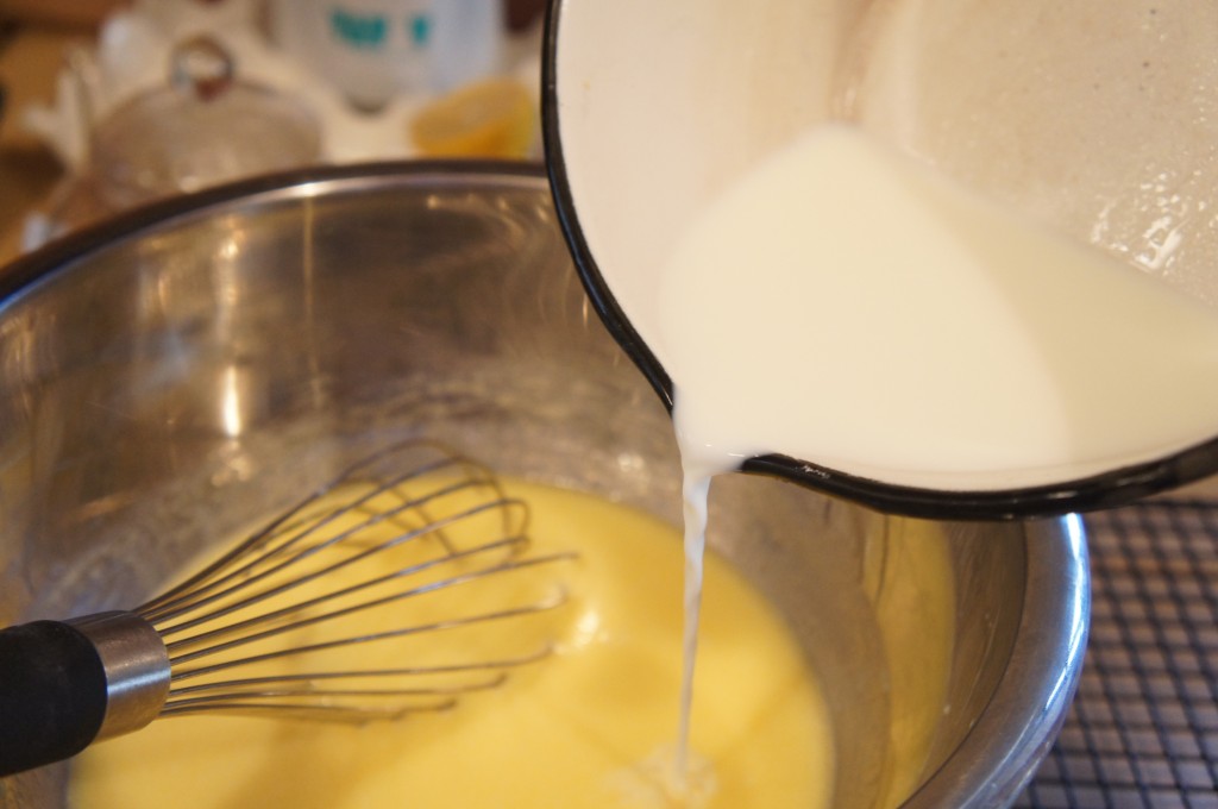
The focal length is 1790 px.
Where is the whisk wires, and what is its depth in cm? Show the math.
Location: (366, 599)
Edges: (169, 657), (571, 554)
Apparent size = √((571 − 169)² + (657 − 554)²) = 415 px
Actual size ≈ 14.0 cm
Depth = focal length × actual size ÷ apparent size = 1790 × 14.0 ÷ 415 = 60.4 cm
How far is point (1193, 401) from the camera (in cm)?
46.3
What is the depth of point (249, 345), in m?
0.62
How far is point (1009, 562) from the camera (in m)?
0.51
